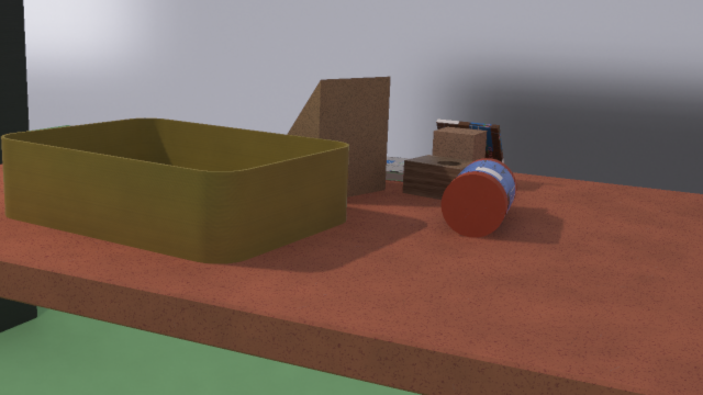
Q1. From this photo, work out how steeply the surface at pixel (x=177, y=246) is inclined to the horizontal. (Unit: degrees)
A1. 90°

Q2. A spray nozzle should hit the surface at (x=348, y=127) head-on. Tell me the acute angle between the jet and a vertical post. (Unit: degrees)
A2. 90°

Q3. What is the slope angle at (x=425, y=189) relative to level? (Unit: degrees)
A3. 90°

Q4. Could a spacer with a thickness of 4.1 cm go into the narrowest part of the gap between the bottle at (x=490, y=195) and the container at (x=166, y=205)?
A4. yes

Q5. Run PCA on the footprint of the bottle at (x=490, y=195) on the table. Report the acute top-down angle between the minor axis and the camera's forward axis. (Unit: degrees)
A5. 73°

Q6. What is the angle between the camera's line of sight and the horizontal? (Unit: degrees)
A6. 13°

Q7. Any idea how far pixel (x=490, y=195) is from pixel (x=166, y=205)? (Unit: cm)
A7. 25.4 cm

